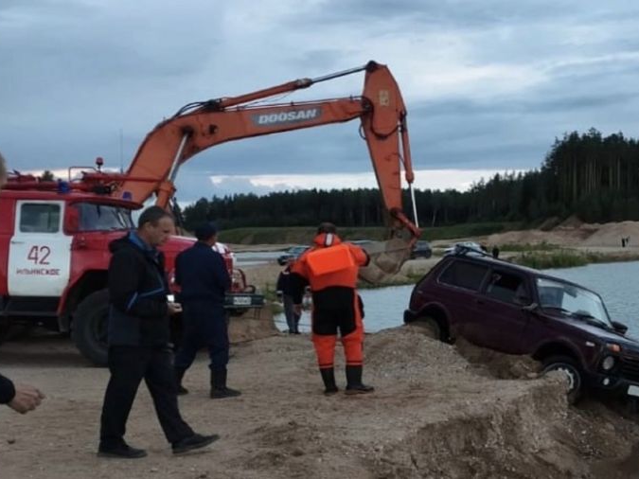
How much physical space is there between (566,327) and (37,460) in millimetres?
6995

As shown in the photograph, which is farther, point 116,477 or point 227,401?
point 227,401

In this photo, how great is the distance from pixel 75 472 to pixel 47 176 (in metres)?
9.11

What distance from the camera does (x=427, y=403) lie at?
377 inches

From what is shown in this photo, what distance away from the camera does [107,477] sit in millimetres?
6910

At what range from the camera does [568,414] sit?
11035 mm

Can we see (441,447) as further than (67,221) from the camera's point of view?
No

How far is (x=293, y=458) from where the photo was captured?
729cm

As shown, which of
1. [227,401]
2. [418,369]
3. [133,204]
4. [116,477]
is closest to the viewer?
[116,477]

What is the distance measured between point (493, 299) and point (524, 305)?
621 mm

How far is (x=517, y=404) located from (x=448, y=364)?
2942 millimetres

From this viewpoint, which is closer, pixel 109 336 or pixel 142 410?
pixel 109 336

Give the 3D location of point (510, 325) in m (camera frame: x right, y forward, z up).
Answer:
(2.58, 12.99, -1.15)

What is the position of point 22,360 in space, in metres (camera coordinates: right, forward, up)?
(-4.43, 14.62, -1.80)

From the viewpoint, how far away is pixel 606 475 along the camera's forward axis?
968 centimetres

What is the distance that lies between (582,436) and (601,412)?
1.17 meters

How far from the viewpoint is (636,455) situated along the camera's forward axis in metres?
10.7

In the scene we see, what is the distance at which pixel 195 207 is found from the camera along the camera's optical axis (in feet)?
173

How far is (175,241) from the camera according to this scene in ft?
46.1

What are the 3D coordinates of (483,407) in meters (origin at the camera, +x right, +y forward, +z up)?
(1.58, 9.30, -1.62)

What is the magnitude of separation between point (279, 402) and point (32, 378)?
402 centimetres

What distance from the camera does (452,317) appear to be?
46.4ft

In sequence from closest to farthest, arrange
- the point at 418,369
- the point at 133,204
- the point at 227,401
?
the point at 227,401, the point at 418,369, the point at 133,204
